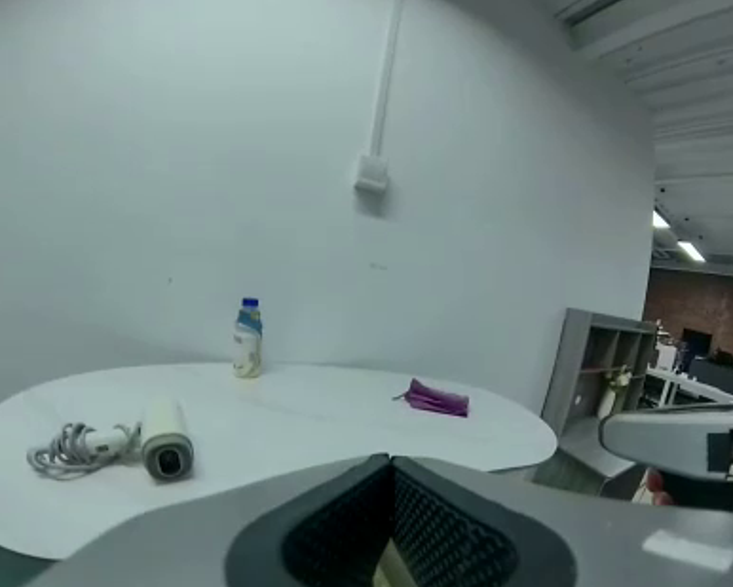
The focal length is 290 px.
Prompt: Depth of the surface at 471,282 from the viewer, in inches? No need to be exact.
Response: 40 inches

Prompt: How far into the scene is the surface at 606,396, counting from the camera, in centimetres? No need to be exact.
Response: 130 centimetres

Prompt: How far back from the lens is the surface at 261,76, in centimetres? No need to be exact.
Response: 73 centimetres

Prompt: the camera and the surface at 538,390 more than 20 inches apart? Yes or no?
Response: yes

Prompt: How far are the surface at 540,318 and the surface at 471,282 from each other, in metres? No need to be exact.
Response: 0.43 metres

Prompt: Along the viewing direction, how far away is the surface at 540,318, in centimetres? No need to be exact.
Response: 114 centimetres

